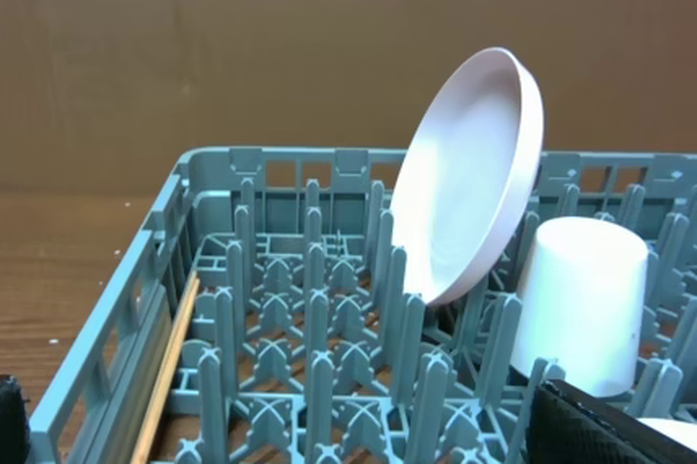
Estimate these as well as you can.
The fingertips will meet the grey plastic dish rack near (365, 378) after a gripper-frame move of 2.3 in right, 7.1 in down and 8.2 in forward.
